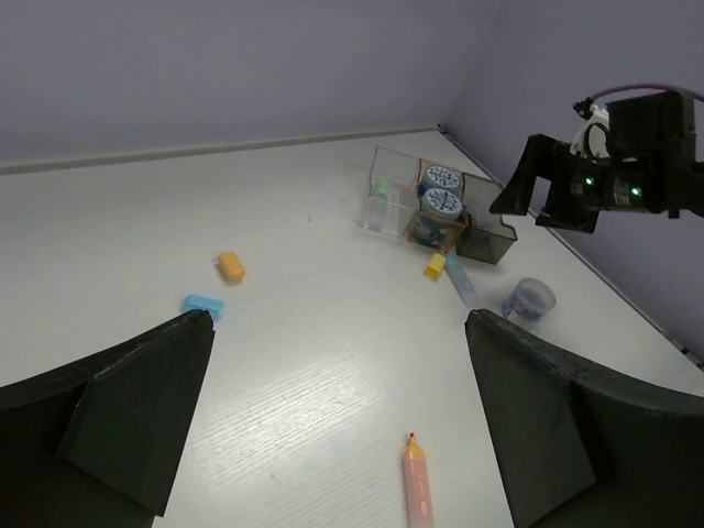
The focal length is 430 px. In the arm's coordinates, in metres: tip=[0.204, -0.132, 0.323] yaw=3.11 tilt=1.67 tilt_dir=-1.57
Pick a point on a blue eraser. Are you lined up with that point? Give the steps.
Blue eraser: at (218, 305)
Going straight down, the gripper lands: below the picture
Error right in the picture: about -0.079 m
Error up in the picture: about 0.228 m
Picture right, in the arm's axes = (cos(yaw), sin(yaw)) = (cos(3.11), sin(3.11)) = (-1.000, 0.032)
Picture up, in the arm's axes = (-sin(yaw), cos(yaw)) = (-0.032, -1.000)
Move = error right * picture right + error up * picture up = -0.079 * (-1.000, 0.032) + 0.228 * (-0.032, -1.000) = (0.072, -0.231) m
Target = tip + move = (0.204, -0.132) + (0.072, -0.231) = (0.276, -0.363) m
Distance to move = sqrt(0.072^2 + (-0.231)^2) = 0.242 m
Lined up (within 0.02 m)? 0.242 >= 0.02, so no
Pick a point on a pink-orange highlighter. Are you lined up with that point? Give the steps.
Pink-orange highlighter: at (419, 503)
Going straight down, the gripper lands: below the picture
Error right in the picture: about 0.151 m
Error up in the picture: about 0.038 m
Picture right, in the arm's axes = (cos(yaw), sin(yaw)) = (cos(3.11), sin(3.11)) = (-1.000, 0.032)
Picture up, in the arm's axes = (-sin(yaw), cos(yaw)) = (-0.032, -1.000)
Move = error right * picture right + error up * picture up = 0.151 * (-1.000, 0.032) + 0.038 * (-0.032, -1.000) = (-0.152, -0.033) m
Target = tip + move = (0.204, -0.132) + (-0.152, -0.033) = (0.052, -0.165) m
Distance to move = sqrt((-0.152)^2 + (-0.033)^2) = 0.156 m
Lined up (within 0.02 m)? 0.156 >= 0.02, so no
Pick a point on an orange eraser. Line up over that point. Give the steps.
Orange eraser: at (231, 266)
Going straight down, the gripper lands: below the picture
Error right in the picture: about -0.076 m
Error up in the picture: about 0.290 m
Picture right, in the arm's axes = (cos(yaw), sin(yaw)) = (cos(3.11), sin(3.11)) = (-1.000, 0.032)
Picture up, in the arm's axes = (-sin(yaw), cos(yaw)) = (-0.032, -1.000)
Move = error right * picture right + error up * picture up = -0.076 * (-1.000, 0.032) + 0.290 * (-0.032, -1.000) = (0.067, -0.292) m
Target = tip + move = (0.204, -0.132) + (0.067, -0.292) = (0.271, -0.424) m
Distance to move = sqrt(0.067^2 + (-0.292)^2) = 0.300 m
Lined up already (within 0.02 m)? 0.300 >= 0.02, so no
